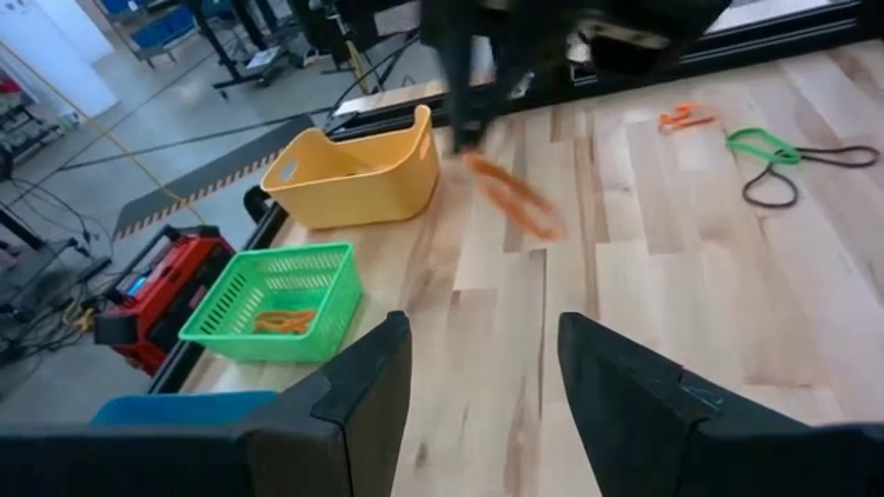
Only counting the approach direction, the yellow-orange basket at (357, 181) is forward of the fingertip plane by 378 mm.
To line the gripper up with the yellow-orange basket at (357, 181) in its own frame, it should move 106 mm left and 36 mm down.
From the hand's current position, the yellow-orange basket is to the left.
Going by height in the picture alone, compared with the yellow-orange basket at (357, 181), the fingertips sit lower.
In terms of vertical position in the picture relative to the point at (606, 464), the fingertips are further up.
